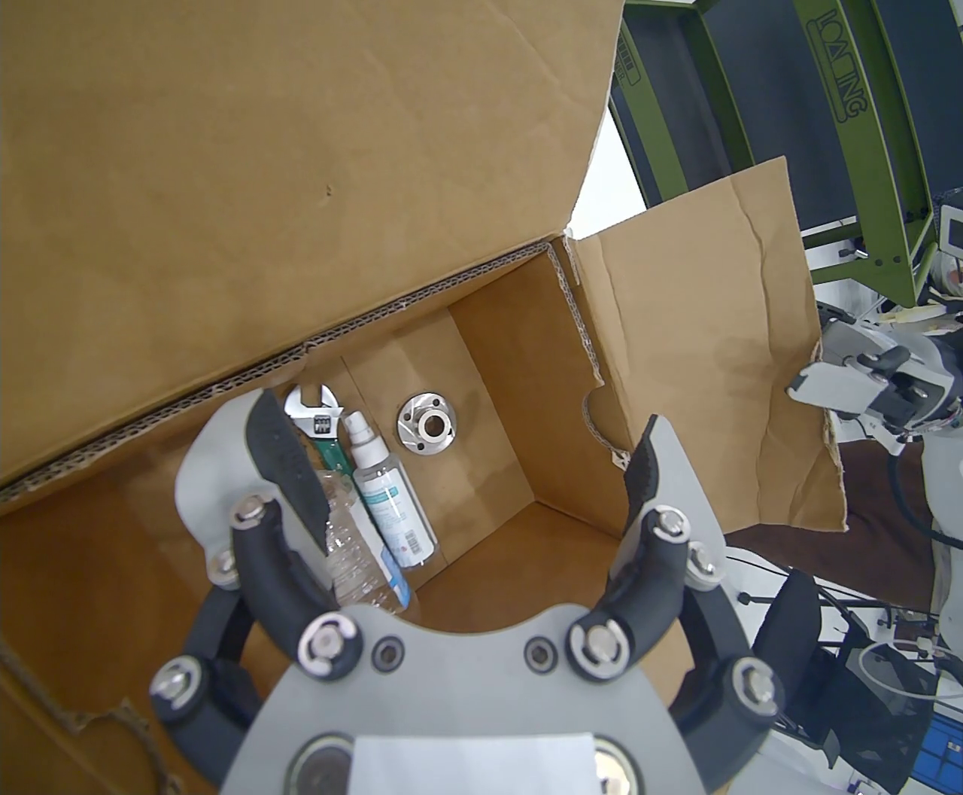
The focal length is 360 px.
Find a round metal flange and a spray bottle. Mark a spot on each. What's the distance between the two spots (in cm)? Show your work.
Round metal flange: at (426, 425), depth ≈ 31.7 cm
Spray bottle: at (384, 489), depth ≈ 28.2 cm
Offset across the image ≈ 5.6 cm
Depth offset = 31.7 − 28.2 = 3.5 cm
Total distance = √(offset across the image² + depth offset²) = √(5.6² + 3.5²) = 6.6 cm
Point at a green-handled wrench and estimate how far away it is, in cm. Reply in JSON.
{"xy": [313, 421], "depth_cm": 27.4}
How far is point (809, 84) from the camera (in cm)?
79.0
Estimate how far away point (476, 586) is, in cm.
30.2
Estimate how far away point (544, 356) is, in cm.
25.9
